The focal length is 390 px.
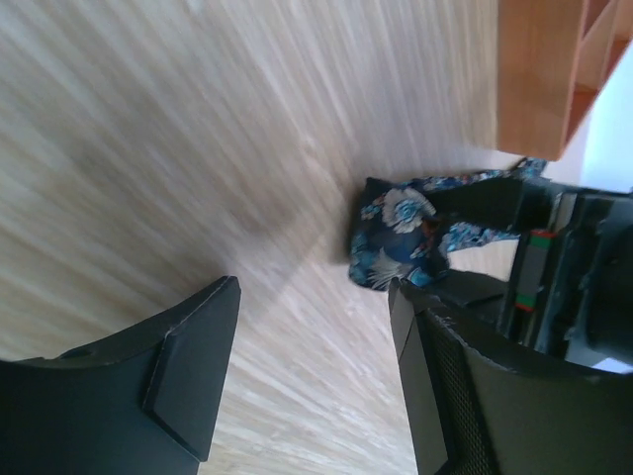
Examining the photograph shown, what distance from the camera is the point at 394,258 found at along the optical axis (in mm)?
169

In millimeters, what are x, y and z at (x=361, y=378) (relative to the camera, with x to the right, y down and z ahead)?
(31, 99, 272)

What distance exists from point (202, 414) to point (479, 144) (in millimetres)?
269

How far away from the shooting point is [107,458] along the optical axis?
0.206 feet

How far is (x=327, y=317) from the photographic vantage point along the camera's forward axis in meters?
0.211

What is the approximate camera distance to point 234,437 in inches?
7.28

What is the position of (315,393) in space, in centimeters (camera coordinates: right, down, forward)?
(-0.2, 9.2, 22.8)

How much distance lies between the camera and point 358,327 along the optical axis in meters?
0.242

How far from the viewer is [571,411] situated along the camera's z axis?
0.050 meters

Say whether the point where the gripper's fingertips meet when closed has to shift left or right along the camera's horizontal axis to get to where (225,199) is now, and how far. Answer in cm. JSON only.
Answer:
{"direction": "left", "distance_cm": 3.0}

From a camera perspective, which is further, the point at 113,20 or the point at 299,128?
the point at 299,128

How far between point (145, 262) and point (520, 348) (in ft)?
0.349

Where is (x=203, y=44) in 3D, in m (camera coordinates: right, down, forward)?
(-0.034, -0.056, 0.112)

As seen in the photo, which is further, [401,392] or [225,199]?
[401,392]

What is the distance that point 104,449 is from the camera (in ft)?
0.201

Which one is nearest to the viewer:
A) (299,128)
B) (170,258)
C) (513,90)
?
(170,258)

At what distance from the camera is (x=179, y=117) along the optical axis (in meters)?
0.114

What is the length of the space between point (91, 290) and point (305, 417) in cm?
15.8

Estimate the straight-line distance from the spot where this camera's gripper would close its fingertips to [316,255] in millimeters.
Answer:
39

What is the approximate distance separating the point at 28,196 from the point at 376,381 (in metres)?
0.261

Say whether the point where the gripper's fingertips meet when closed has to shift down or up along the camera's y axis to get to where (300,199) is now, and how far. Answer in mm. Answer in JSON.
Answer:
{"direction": "up", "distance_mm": 34}

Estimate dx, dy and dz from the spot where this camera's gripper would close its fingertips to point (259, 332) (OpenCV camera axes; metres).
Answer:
(-0.023, 0.025, 0.025)

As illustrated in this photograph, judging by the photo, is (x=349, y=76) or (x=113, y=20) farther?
(x=349, y=76)

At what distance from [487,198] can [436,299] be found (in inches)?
2.40

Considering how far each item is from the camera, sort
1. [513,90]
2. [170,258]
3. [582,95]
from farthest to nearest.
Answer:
[582,95] > [513,90] > [170,258]

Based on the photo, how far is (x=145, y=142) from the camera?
0.110 metres

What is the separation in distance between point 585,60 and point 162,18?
0.341 m
